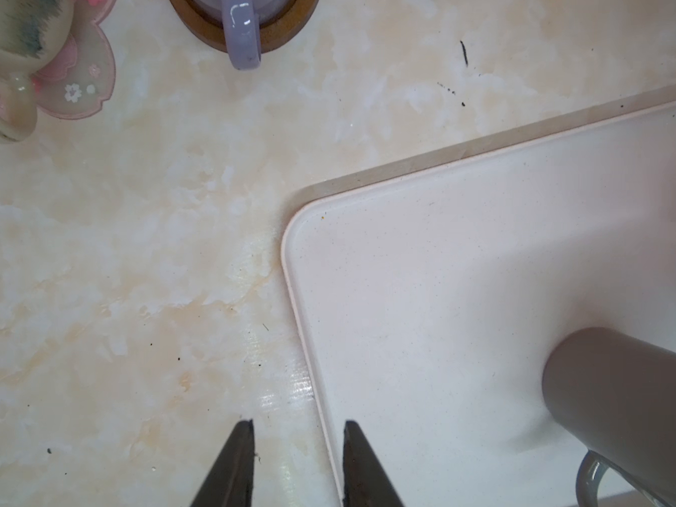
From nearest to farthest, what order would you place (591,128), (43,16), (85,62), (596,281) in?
(43,16), (85,62), (591,128), (596,281)

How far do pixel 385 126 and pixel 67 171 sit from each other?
22.7cm

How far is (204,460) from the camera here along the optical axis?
0.254 metres

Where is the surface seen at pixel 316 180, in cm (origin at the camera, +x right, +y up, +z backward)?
(-1.7, 4.9, -23.9)

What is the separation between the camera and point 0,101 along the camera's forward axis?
16.9cm

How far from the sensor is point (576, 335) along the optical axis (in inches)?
10.72

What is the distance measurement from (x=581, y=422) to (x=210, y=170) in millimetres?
290

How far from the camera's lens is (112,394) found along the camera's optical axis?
0.239 m

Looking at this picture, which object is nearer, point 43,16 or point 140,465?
point 43,16

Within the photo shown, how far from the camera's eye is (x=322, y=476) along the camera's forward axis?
0.876 ft

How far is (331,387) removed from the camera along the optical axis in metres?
0.257

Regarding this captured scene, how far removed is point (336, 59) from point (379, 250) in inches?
5.03

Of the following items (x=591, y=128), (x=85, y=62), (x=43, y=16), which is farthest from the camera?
(x=591, y=128)

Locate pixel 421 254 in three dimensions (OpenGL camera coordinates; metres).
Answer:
(0.059, 0.000, -0.253)

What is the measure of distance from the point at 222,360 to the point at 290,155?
150 mm

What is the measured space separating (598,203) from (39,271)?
406 mm

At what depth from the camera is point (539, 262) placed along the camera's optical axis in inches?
10.42

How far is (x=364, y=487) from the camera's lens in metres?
0.071

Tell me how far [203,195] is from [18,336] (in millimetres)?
171

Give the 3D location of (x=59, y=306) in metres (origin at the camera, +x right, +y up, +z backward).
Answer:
(-0.205, -0.037, -0.226)

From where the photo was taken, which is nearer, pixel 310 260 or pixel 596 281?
pixel 310 260

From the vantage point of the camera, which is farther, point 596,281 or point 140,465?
point 596,281

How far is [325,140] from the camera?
0.776 ft
